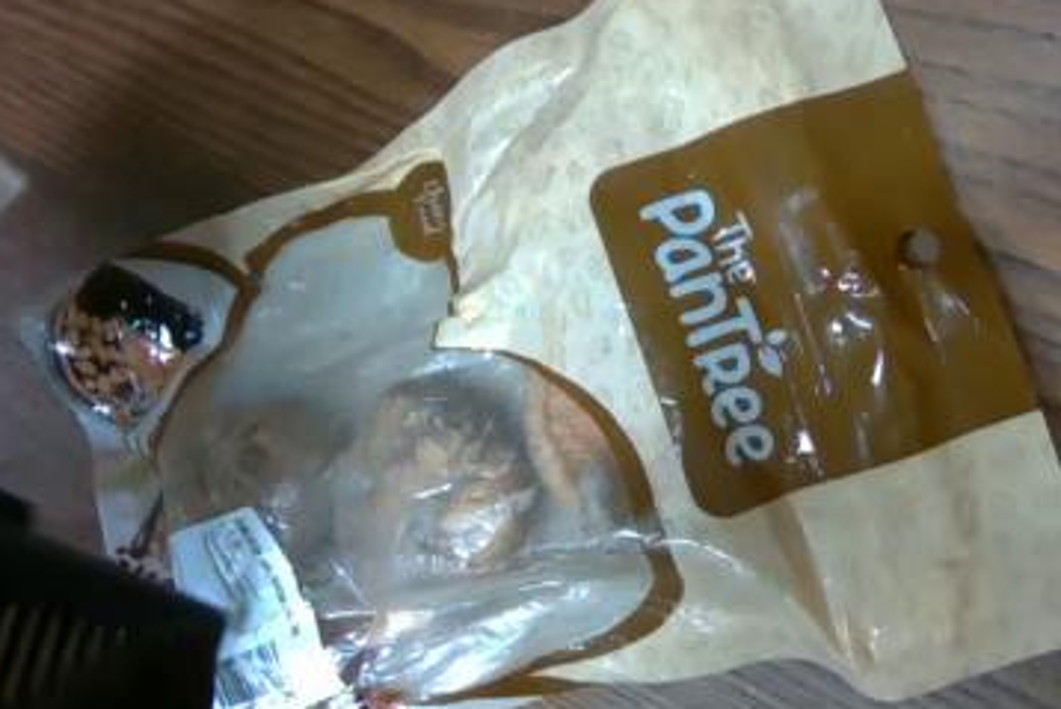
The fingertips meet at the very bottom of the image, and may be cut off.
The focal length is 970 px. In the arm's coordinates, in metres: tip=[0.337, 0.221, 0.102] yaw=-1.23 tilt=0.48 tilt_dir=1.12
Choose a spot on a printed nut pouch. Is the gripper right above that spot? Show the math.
Printed nut pouch: at (555, 404)
Going straight down, the gripper lands at: (839, 475)
Offset right in the image: about -0.057 m
Offset up in the image: about 0.010 m
Image right, in the arm's axes = (cos(yaw), sin(yaw)) = (cos(-1.23), sin(-1.23)) = (0.334, -0.942)
Image up, in the arm's axes = (-sin(yaw), cos(yaw)) = (0.942, 0.334)
Move = offset right * image right + offset up * image up = -0.057 * (0.334, -0.942) + 0.010 * (0.942, 0.334) = (-0.010, 0.057) m
Target = tip + move = (0.337, 0.221) + (-0.010, 0.057) = (0.327, 0.278) m
Length of the move = sqrt((-0.010)^2 + 0.057^2) = 0.058 m
Lined up (within 0.02 m)? 0.058 >= 0.02, so no
